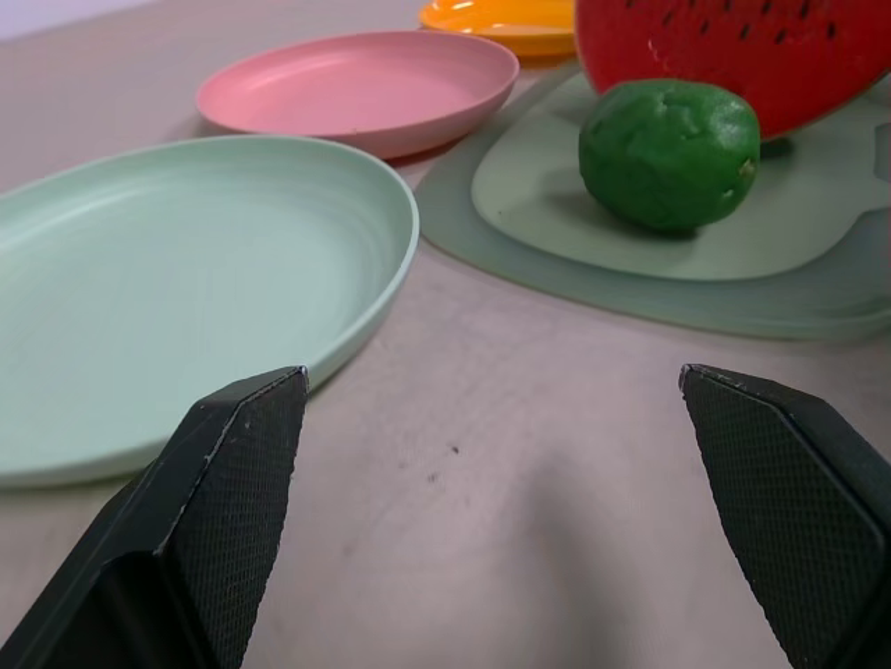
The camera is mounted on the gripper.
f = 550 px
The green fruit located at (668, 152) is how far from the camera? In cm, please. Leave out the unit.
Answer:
18.3
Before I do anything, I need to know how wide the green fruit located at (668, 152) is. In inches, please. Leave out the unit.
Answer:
2.4
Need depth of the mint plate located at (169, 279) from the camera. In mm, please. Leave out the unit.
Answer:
213
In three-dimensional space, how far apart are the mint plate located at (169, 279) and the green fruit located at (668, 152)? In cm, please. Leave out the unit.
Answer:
18.9
